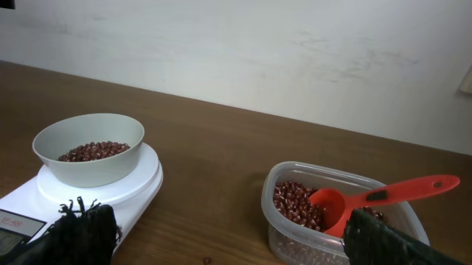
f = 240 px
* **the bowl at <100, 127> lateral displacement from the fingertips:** 19.7cm to the left
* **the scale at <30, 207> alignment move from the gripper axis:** 22.9cm to the left, then 11.7cm down
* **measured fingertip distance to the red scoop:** 18.0cm
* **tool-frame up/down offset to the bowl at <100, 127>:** 6.8cm down
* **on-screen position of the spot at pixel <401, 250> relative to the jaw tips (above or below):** below
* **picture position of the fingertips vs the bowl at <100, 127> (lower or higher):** lower
